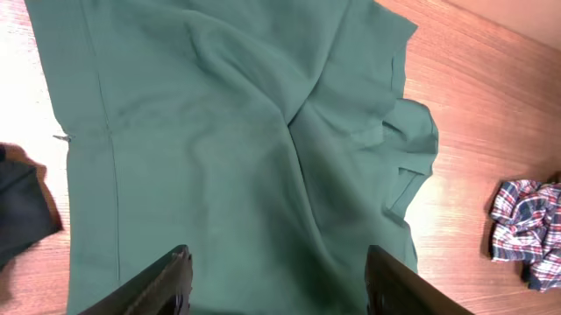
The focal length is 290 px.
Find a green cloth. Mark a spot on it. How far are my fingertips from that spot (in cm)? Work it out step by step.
Where the fingertips would meet: at (278, 258), depth ~ 9.5 cm
Green cloth: at (252, 152), depth ~ 33.5 cm
Ahead = object depth - fingertip depth = 33.5 - 9.5 = 24.0 cm
Right of the fingertips ~ -3.3 cm
Down from the fingertips ~ -4.0 cm
Straight-line distance = sqrt(ahead**2 + right**2 + down**2) = sqrt(24.0**2 + (-3.3)**2 + (-4.0)**2) = 24.6 cm
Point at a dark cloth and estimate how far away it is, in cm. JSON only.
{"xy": [28, 224], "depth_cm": 24.1}
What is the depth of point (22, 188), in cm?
23.9
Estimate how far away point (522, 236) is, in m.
0.520
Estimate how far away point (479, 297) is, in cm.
52.5
